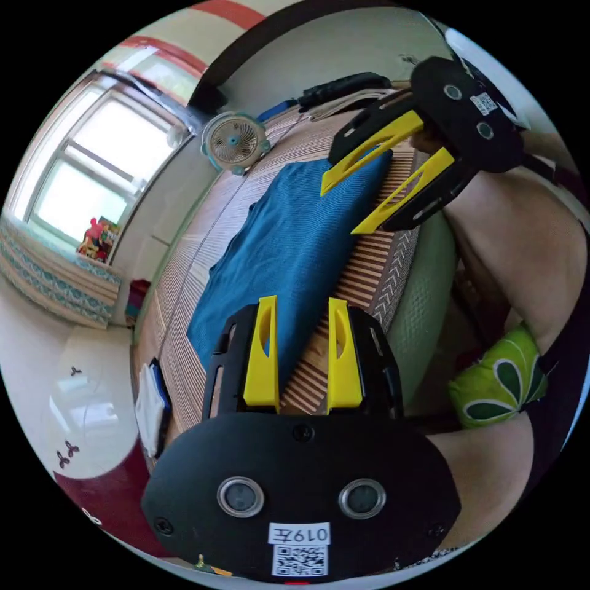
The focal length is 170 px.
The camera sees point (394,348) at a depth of 26.0 centimeters.
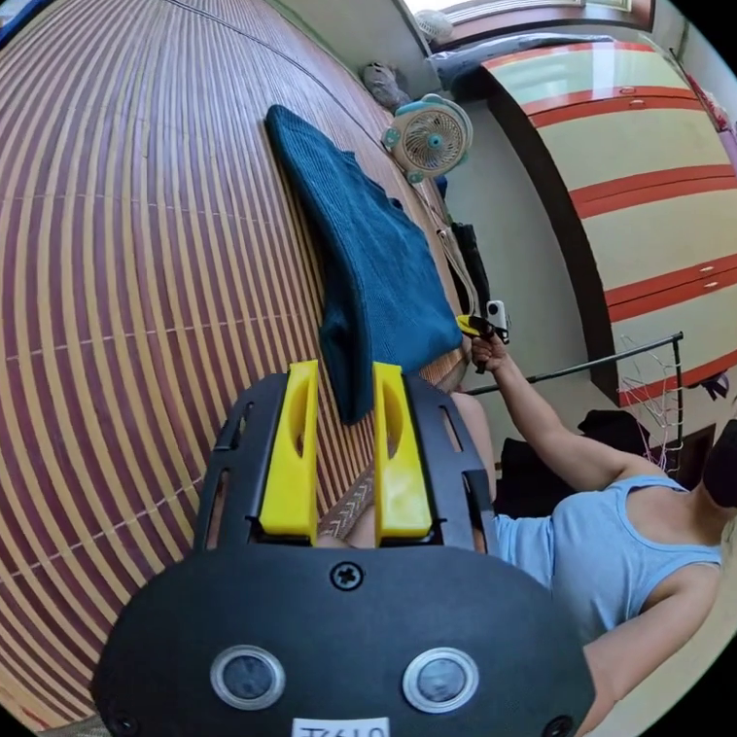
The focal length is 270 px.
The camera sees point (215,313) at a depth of 19.3 centimeters.
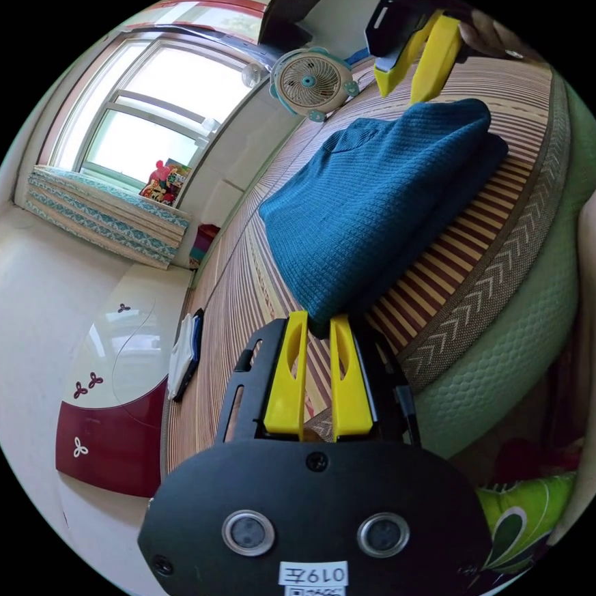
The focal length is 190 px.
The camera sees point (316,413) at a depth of 23.1 centimeters.
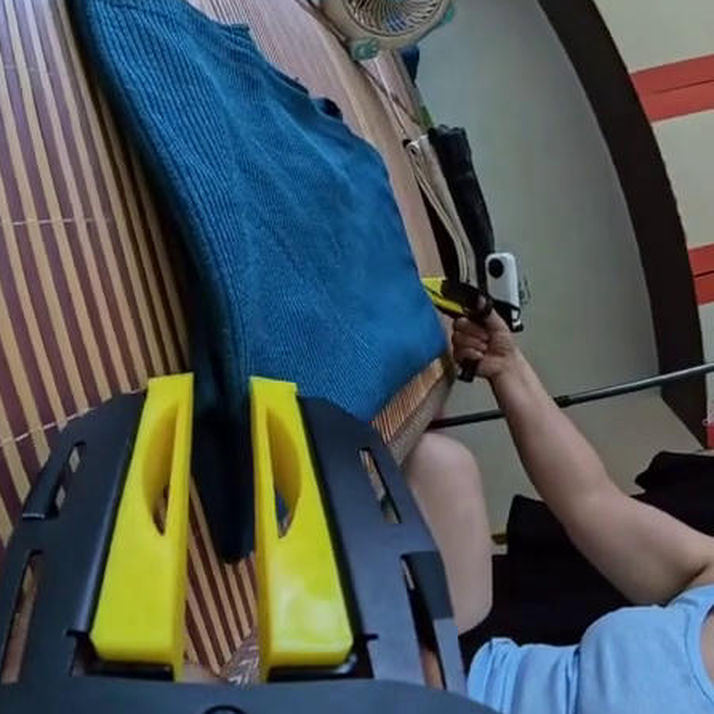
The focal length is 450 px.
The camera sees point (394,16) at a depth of 111.7 centimeters.
